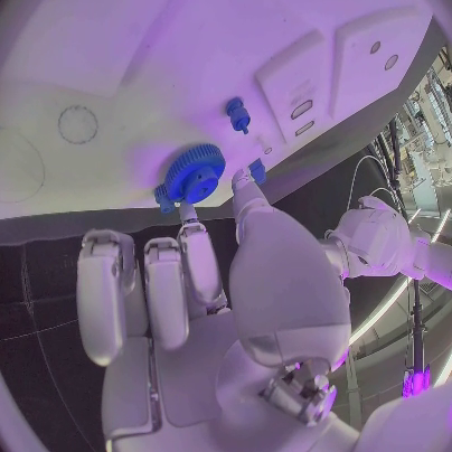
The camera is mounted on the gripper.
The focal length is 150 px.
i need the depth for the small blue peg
0.096 m
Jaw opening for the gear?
0.042 m
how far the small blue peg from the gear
0.056 m
